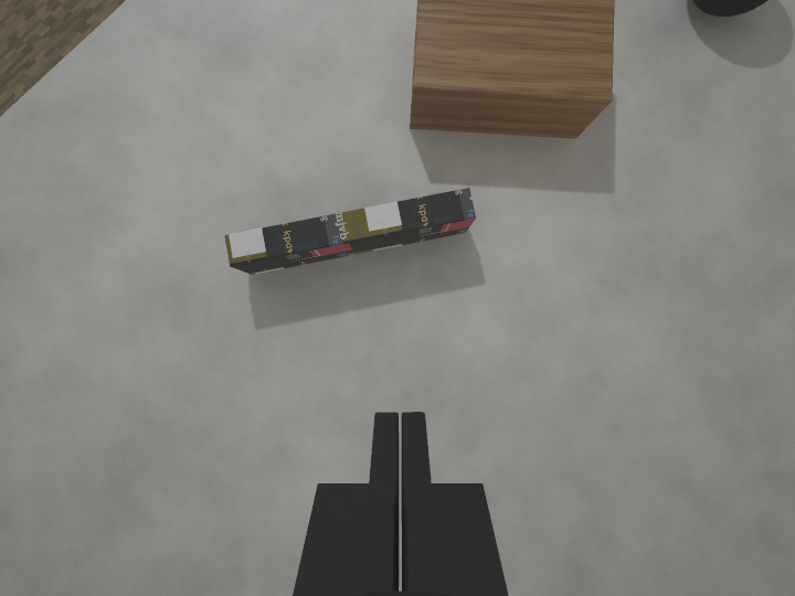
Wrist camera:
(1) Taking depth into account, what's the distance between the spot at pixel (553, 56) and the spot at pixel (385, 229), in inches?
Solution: About 5.3 inches.
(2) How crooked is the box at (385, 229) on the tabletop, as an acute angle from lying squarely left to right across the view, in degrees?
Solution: About 11 deg.
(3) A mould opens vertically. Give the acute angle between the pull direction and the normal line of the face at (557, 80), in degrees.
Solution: About 0 deg.
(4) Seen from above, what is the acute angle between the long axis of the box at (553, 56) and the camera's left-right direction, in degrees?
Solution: About 3 deg.
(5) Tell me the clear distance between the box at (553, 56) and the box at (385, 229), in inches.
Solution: About 2.0 inches.
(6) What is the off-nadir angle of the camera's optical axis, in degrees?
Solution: About 4 deg.
